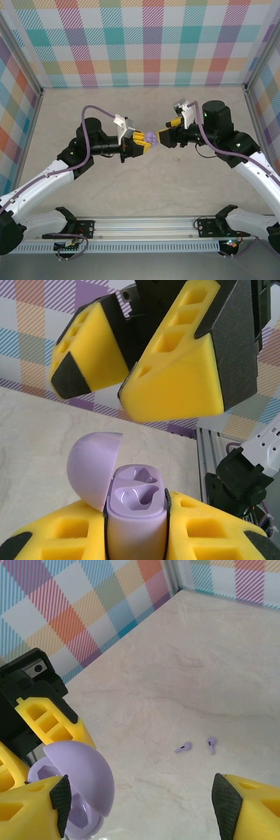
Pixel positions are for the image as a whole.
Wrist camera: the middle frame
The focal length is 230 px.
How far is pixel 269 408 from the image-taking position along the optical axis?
69.9 cm

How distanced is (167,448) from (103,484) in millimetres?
578

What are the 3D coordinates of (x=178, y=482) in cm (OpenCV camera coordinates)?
(9.1, 14.6, 53.9)

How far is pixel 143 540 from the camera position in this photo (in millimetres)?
67

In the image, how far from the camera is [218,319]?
7.8cm

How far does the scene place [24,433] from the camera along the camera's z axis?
56.3 centimetres

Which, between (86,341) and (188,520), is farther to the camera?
(86,341)

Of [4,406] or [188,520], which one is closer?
[188,520]

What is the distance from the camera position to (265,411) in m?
0.706

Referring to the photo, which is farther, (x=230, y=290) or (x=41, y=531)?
(x=230, y=290)

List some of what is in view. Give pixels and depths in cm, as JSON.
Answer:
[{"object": "purple charging case", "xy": [134, 507], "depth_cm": 7.5}, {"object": "lid", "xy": [92, 466], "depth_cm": 6.8}]

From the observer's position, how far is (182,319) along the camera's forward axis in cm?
9.3

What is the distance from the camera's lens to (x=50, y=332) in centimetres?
68.1

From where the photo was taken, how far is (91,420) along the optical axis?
67.0cm

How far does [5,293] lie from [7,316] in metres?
0.063

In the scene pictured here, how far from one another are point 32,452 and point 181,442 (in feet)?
1.302

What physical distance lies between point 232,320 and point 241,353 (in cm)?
1.5

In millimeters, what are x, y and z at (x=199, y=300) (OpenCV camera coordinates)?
(25, -50, 95)
